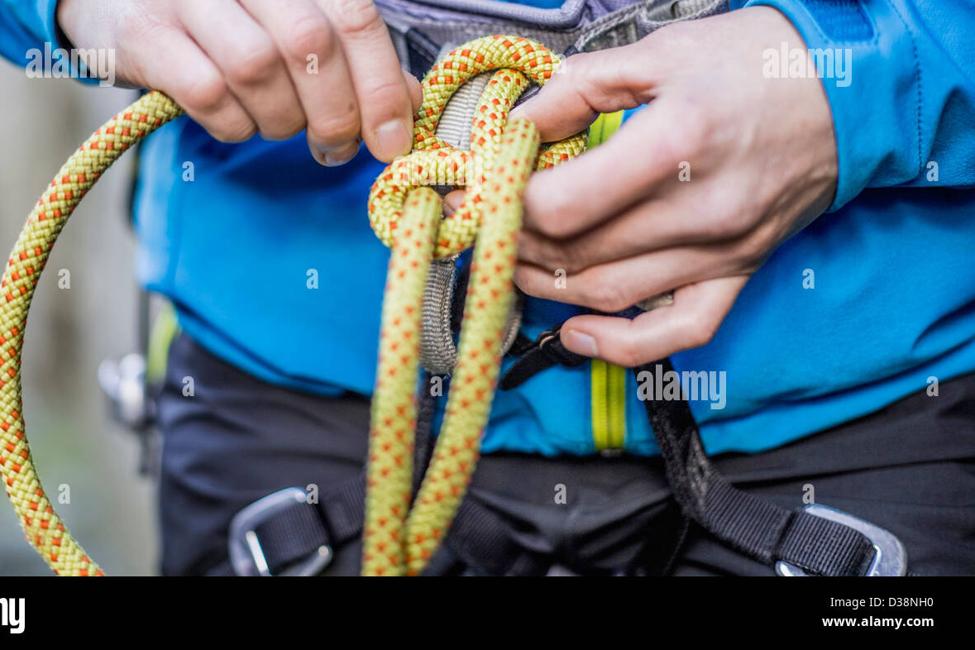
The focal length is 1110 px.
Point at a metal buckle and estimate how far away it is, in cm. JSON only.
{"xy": [868, 530], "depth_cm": 40.6}
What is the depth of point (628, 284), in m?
0.352
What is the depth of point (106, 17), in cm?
38.0
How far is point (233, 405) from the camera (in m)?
0.482
